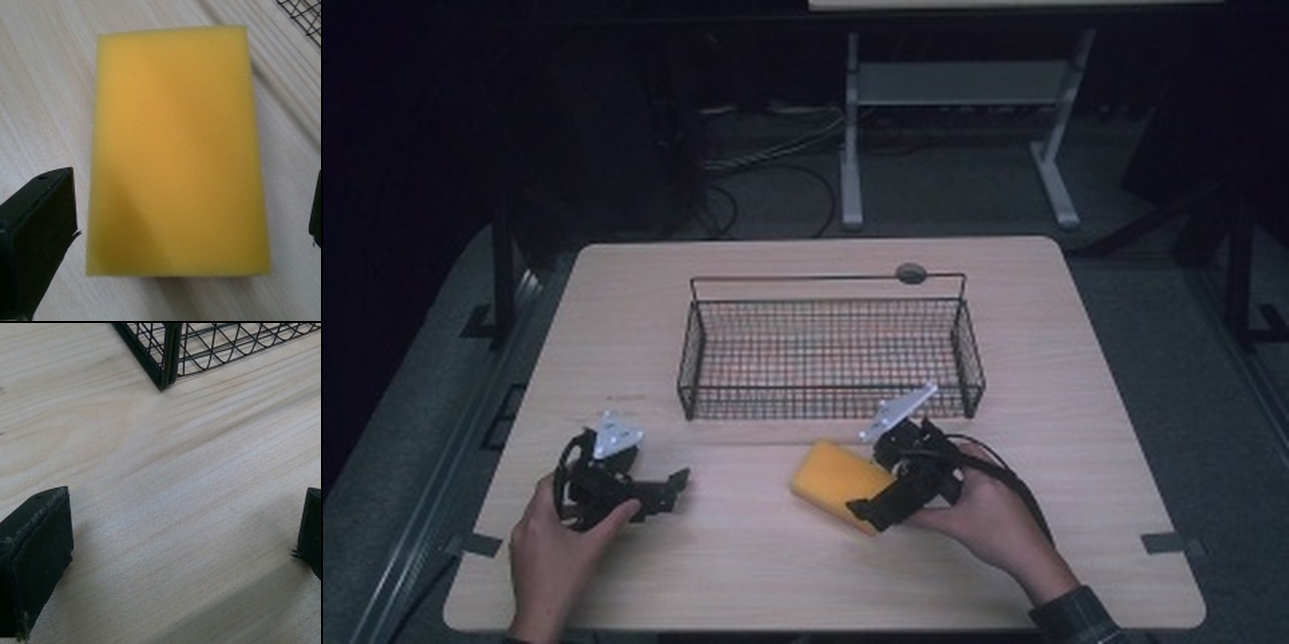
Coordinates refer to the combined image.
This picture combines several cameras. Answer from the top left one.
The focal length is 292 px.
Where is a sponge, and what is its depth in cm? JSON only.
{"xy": [180, 146], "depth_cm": 12.4}
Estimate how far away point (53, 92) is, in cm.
16.6
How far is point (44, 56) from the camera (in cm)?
17.3
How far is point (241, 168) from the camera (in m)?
0.119
